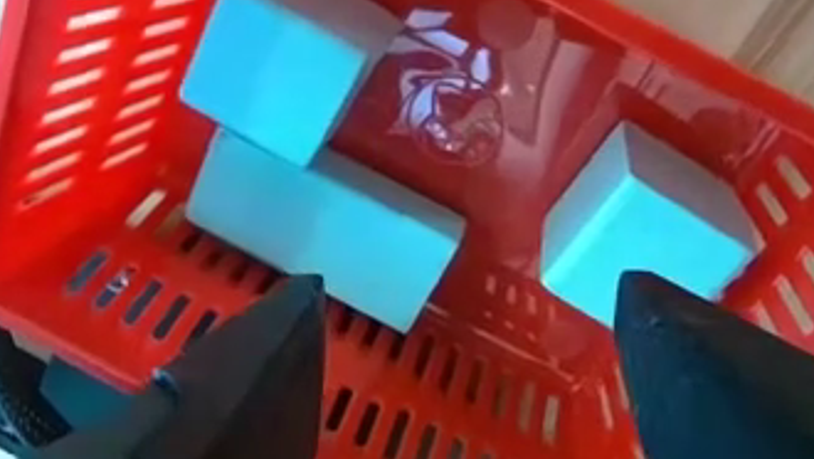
> How far must the arm move sideways so the gripper is aligned with the red bin at 107,18? Report lengths in cm. Positive means left.
+6.8
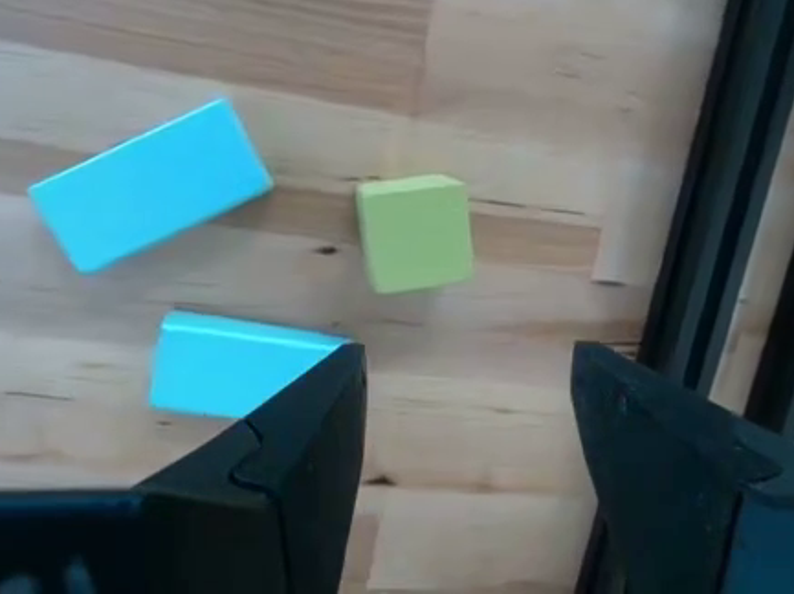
> How far must the arm move sideways so the gripper is aligned with the teal bar at 153,186? Report lengths in cm. Count left as positive.
+8.9
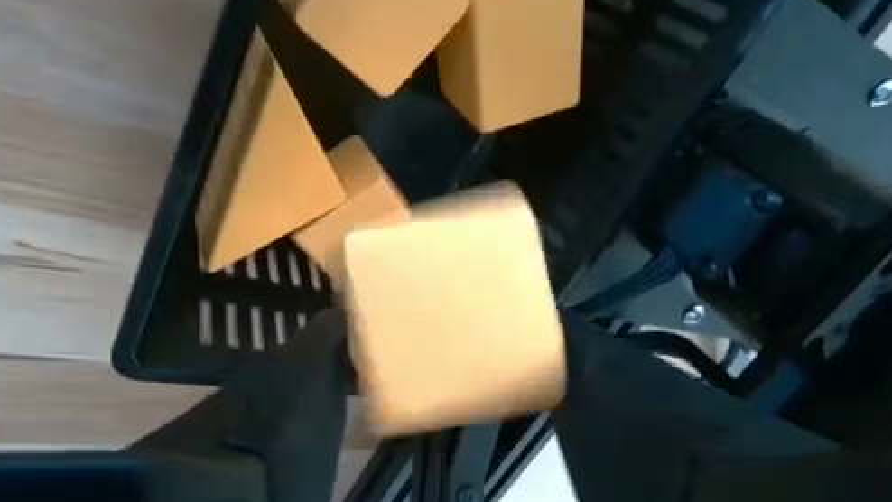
> How far must the arm move sideways so the gripper is aligned with the orange block at 450,311? Report lengths in cm. Positive means left.
+0.2
